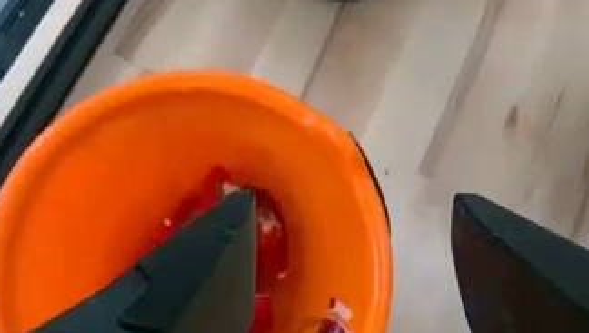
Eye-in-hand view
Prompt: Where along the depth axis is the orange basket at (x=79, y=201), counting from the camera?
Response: 0.279 m

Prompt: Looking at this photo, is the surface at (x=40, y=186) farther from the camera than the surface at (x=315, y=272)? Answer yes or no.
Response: no

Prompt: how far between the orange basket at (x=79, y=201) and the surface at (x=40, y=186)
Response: 0.029 m

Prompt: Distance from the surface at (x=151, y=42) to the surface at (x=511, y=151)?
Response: 0.260 m

